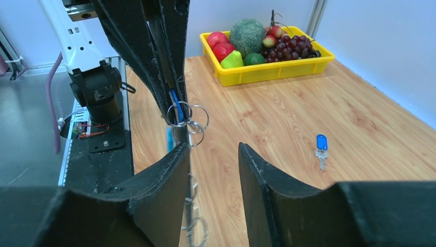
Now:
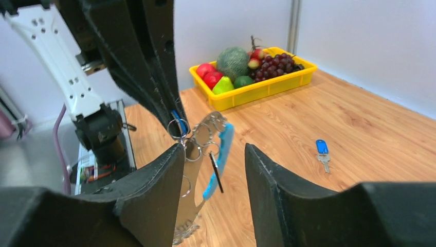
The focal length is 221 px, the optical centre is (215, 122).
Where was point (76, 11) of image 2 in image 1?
moved
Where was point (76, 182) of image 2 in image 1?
[67, 137]
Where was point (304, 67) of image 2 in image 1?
[321, 54]
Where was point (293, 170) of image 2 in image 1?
[289, 161]
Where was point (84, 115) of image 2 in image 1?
[81, 70]
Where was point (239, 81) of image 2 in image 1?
[251, 57]
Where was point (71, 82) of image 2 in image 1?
[70, 31]
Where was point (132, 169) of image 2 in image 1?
[126, 132]
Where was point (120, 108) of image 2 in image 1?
[121, 65]
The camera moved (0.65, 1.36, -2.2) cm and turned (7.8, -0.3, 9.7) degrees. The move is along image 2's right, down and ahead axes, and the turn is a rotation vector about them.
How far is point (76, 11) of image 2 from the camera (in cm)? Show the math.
In image 1: it moved, so can't triangulate
Depth ~ 12.0 cm
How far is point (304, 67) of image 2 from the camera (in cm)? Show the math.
In image 1: (321, 54)
Lens distortion: small
With the camera's turn undone = (321, 54) rotated by (-7.8, 0.3, -9.7) degrees = (308, 69)
Shift in x = 308 - 304 = 4 px, too small to triangulate
Depth ~ 73.9 cm
